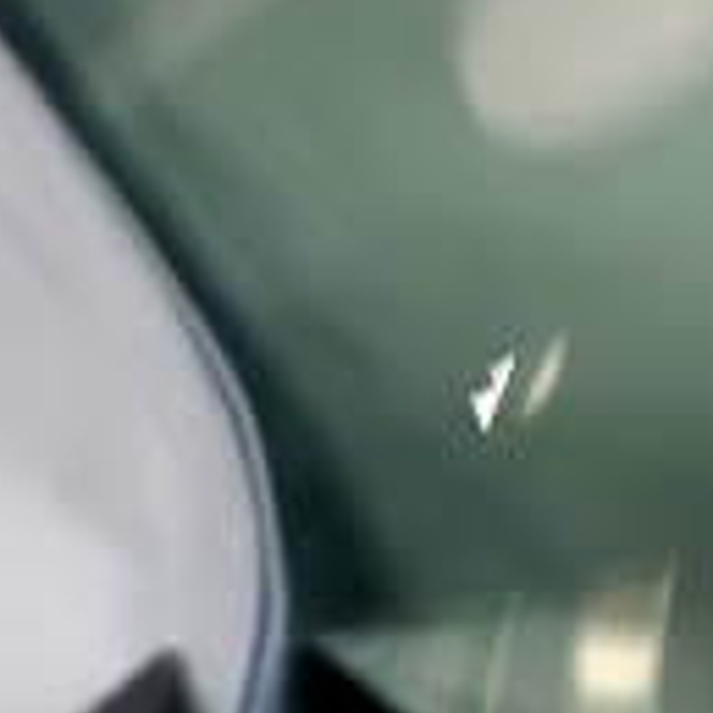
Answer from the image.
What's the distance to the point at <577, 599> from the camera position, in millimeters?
About 157mm from the camera.
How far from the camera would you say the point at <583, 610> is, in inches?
Roughly 6.2in from the viewpoint.
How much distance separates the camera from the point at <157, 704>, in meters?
I'd estimate 0.163m.
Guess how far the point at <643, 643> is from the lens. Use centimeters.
About 15.6cm.
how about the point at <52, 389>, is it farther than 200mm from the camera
No.
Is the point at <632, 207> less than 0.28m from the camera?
Yes.
